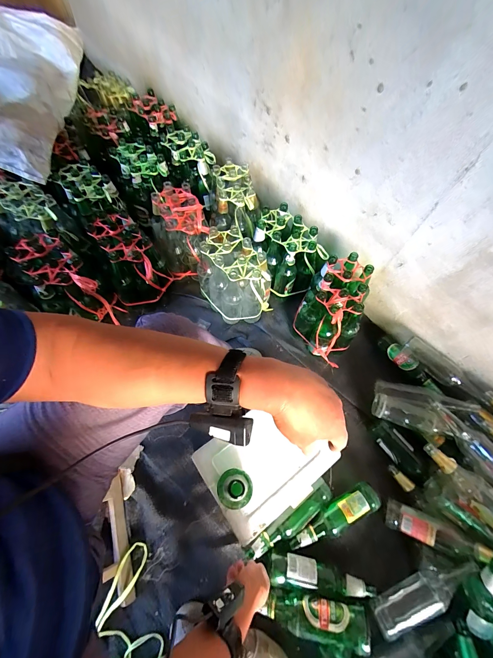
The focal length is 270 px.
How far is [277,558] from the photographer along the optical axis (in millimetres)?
640

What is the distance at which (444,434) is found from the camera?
0.75 meters

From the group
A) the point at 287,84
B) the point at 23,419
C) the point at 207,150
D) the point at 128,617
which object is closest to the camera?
the point at 23,419

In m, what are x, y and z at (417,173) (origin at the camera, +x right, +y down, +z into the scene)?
(0.401, -0.364, 0.625)

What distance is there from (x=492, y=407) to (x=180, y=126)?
1.41 meters

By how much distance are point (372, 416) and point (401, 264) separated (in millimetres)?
464

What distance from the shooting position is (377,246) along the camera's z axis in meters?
0.81

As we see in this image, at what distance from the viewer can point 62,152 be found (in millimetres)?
931

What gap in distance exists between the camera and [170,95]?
3.648 feet

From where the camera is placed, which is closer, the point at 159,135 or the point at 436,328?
the point at 436,328

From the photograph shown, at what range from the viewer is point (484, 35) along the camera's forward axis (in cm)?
43.8

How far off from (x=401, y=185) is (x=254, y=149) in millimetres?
598

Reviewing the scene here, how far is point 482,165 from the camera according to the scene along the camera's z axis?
531 mm

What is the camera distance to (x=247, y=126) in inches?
37.86

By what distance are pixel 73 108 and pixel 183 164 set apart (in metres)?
0.46

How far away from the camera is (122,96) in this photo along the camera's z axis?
3.535 ft

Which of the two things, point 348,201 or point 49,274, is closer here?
point 49,274

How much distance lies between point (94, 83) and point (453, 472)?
5.903 feet

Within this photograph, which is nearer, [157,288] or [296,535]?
[296,535]

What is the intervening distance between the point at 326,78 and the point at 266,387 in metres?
0.84

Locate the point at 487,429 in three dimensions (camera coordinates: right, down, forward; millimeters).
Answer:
(625, 261, 693)

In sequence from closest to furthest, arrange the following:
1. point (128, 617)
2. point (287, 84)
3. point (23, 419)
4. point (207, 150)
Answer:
point (23, 419)
point (128, 617)
point (287, 84)
point (207, 150)

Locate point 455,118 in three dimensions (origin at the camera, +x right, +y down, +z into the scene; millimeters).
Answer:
(410, -411, 522)
